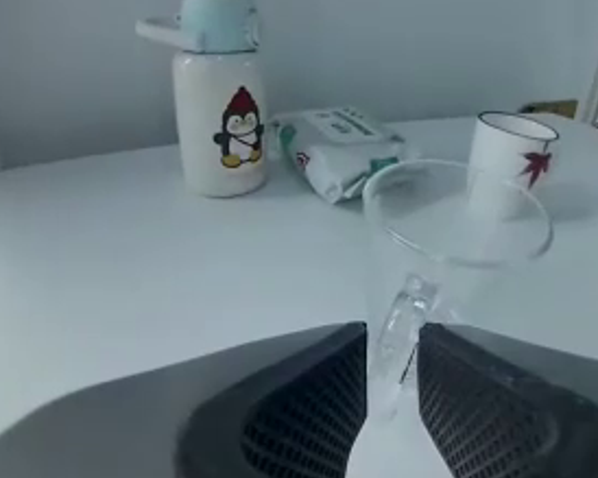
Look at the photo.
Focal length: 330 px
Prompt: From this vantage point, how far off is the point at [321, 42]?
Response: 50.4 centimeters.

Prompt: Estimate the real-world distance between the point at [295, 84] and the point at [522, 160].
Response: 41.9 centimeters.

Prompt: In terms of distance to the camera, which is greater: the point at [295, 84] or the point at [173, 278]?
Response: The point at [295, 84].

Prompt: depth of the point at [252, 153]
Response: 30.2 centimeters.

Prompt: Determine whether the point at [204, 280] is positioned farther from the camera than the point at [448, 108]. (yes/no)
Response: No.

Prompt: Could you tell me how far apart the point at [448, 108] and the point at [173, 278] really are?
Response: 76.3 centimeters.

